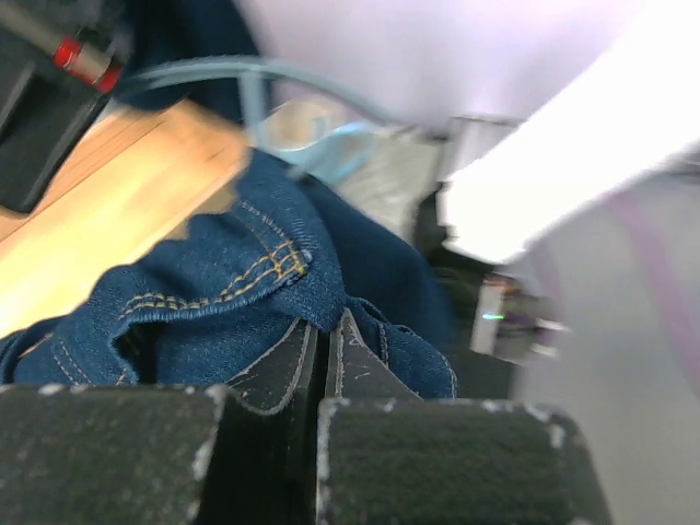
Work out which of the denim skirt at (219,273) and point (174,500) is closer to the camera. Point (174,500).
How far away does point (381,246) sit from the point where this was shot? 20.6 cm.
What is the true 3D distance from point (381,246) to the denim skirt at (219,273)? 8.6 cm.
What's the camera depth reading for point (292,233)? 14.3 cm.
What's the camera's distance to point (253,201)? 16.1 cm.
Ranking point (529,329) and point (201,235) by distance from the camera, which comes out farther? Point (529,329).
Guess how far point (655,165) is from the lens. 23.3 cm.
